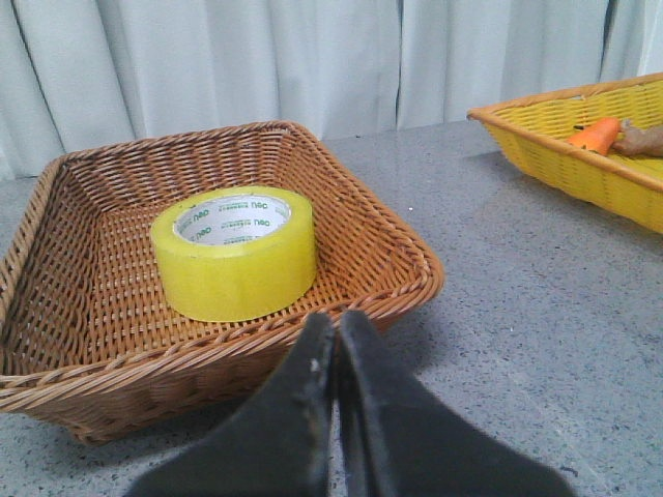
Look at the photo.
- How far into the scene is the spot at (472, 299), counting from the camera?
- Approx. 37 centimeters.
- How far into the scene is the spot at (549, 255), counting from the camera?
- Approx. 41 centimeters.
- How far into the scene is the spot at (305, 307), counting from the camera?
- Approx. 35 centimeters.
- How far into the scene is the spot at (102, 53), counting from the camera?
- Approx. 57 centimeters.
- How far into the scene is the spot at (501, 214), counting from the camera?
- Approx. 48 centimeters.
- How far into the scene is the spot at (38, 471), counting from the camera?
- Approx. 26 centimeters.
